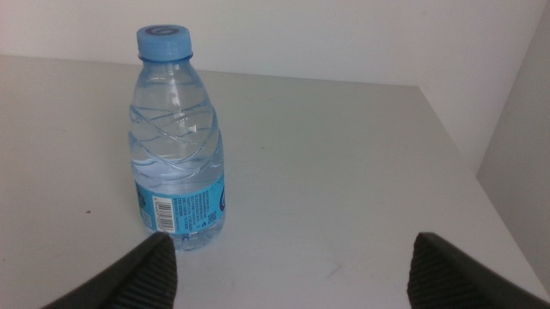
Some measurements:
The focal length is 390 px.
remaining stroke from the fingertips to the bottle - 13.7 cm
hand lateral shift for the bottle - 7.0 cm to the left
